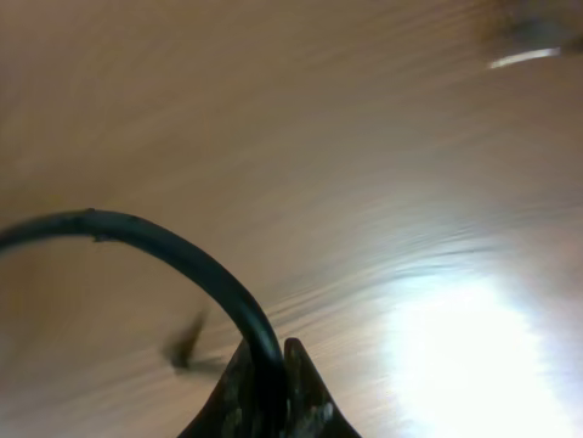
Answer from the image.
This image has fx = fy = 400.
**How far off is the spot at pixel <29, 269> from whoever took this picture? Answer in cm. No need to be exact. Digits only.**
26

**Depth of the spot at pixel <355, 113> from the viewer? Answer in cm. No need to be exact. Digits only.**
27

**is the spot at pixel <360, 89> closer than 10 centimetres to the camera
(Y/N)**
N

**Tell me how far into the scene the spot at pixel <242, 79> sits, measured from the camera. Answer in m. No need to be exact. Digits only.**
0.26

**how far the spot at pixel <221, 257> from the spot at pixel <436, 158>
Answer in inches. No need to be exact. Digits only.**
7

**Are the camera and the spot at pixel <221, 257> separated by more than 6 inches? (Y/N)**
Y

